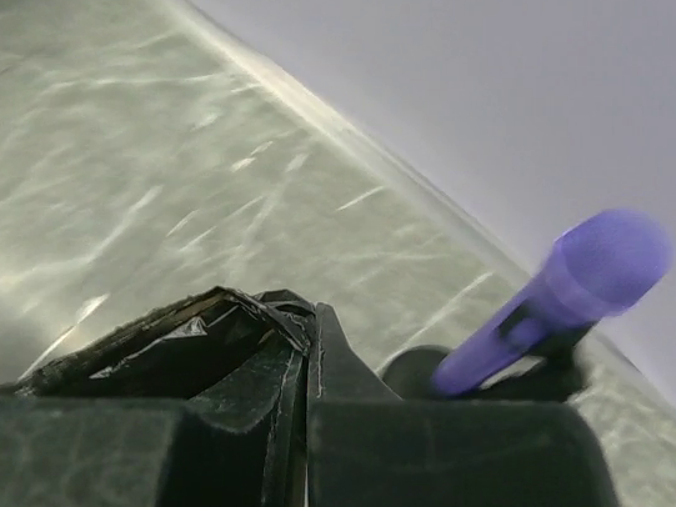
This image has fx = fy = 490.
### Tell which is farther away: pixel [651, 106] or pixel [251, 114].
pixel [251, 114]

### Tell me how far into the scene pixel [114, 116] sits, measured from the camera. Report lengths in inches.
18.6

### Pixel [490, 335] is further than pixel [629, 261] by how much in inches?
3.9

### Let me know whether pixel [407, 275] is farther from the camera than 10 inches.
Yes.

### Please estimate how far pixel [651, 106] lies from pixel [629, 261]. Report lengths in inches.
8.3

